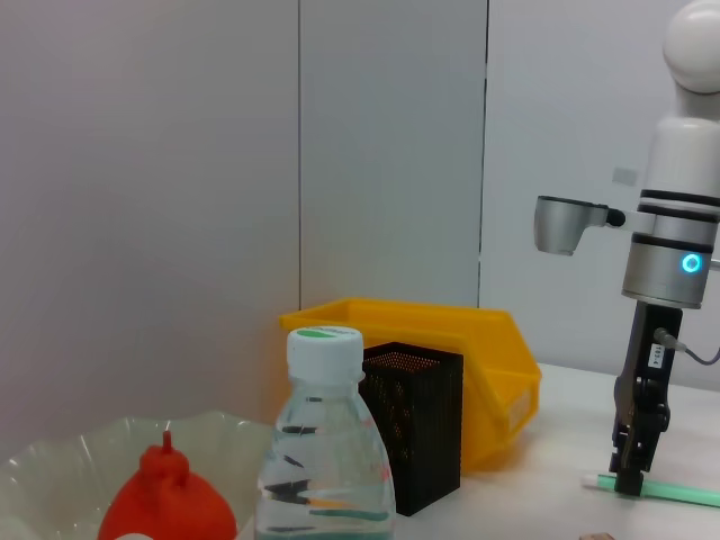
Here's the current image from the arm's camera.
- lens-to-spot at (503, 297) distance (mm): 1014
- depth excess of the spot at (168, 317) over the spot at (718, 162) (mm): 79
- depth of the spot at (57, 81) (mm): 486
